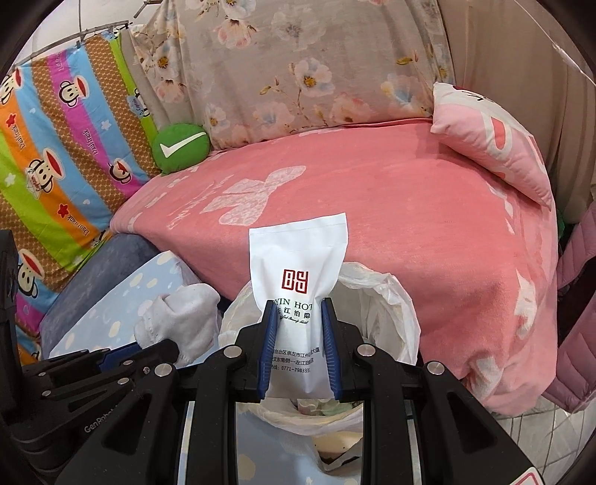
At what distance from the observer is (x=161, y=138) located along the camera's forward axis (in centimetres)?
105.7

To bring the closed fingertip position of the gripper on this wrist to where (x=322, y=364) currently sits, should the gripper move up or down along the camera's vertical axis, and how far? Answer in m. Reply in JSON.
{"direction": "down", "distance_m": 0.024}

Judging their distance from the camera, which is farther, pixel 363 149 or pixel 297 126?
pixel 297 126

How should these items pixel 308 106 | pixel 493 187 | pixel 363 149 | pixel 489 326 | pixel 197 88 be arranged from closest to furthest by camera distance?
1. pixel 489 326
2. pixel 493 187
3. pixel 363 149
4. pixel 308 106
5. pixel 197 88

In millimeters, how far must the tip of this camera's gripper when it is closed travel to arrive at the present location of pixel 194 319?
83

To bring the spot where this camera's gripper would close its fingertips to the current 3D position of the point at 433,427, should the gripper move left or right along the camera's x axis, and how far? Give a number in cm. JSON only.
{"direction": "right", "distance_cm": 3.8}

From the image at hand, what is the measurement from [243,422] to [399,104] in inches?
38.00

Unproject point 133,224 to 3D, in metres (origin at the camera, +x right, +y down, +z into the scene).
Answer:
(-0.679, -0.110, 0.761)

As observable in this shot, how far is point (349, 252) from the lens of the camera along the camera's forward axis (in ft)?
1.102

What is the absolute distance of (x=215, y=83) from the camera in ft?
2.759

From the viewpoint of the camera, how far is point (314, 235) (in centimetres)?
14.5

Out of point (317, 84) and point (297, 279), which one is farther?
point (317, 84)

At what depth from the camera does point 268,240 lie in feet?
0.508

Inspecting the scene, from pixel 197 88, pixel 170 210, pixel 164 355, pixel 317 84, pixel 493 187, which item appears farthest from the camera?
pixel 197 88

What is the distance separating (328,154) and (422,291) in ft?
1.618

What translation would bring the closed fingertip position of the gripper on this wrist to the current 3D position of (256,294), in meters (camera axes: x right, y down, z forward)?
(-0.027, -0.009, 0.010)

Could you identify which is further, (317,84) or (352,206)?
(317,84)

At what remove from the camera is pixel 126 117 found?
837 millimetres

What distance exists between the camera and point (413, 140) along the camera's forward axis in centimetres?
56.5

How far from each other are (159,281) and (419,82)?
1.004m

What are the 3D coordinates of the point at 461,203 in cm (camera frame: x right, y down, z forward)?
(28.5, -8.3, 32.9)

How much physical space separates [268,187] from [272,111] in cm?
56.7

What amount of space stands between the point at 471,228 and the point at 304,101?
819 millimetres

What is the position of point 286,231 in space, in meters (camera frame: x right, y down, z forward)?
(-0.009, -0.013, 0.153)

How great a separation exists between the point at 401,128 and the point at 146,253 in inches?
41.97

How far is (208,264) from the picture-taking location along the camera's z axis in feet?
1.791

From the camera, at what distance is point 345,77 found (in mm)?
663
